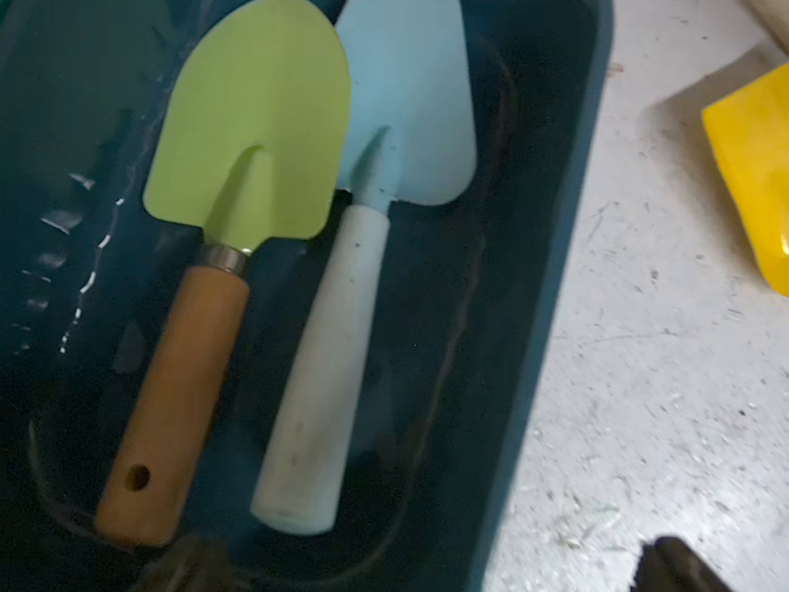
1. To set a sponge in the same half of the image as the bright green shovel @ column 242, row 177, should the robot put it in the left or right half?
Left
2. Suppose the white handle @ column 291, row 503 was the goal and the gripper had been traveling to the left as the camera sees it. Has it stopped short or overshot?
Stopped short
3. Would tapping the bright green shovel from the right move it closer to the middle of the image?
No
